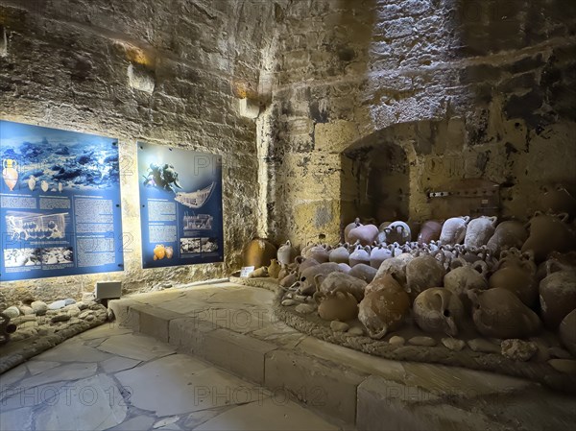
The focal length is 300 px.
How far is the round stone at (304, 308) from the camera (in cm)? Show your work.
Edges: (295, 307), (315, 309)
True size ~ 17.4 cm
Size in pixels = sqrt((315 - 295)**2 + (309 - 307)**2) = 20 px
Depth = focal length * true size / size in pixels = 300 * 17.4 / 20 = 261.0 cm
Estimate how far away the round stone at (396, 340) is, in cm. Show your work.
Edges: (388, 339), (405, 341)
True size ~ 10.3 cm
Size in pixels = sqrt((405 - 388)**2 + (341 - 339)**2) = 17 px
Depth = focal length * true size / size in pixels = 300 * 10.3 / 17 = 181.8 cm
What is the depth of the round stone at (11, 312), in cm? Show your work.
Edges: (2, 312), (20, 312)
True size ~ 16.0 cm
Size in pixels = 20 - 2 = 18 px
Depth = focal length * true size / size in pixels = 300 * 16.0 / 18 = 266.7 cm
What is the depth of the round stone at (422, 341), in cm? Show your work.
Edges: (407, 341), (436, 342)
True size ~ 17.3 cm
Size in pixels = sqrt((436 - 407)**2 + (342 - 341)**2) = 29 px
Depth = focal length * true size / size in pixels = 300 * 17.3 / 29 = 179.0 cm
